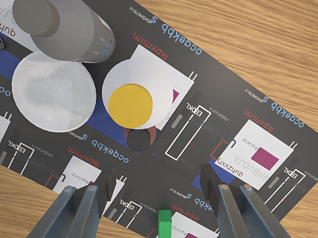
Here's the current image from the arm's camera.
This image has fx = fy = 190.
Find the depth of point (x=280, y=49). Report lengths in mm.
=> Around 307 millimeters.
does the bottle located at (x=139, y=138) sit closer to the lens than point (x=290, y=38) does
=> Yep.
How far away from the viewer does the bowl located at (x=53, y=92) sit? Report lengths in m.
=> Around 0.313 meters.
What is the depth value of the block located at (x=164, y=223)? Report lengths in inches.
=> Around 13.7 inches.
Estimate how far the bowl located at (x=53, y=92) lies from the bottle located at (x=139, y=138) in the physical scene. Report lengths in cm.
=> Around 17.7 centimeters.
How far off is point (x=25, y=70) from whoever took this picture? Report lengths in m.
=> Around 0.289 meters.
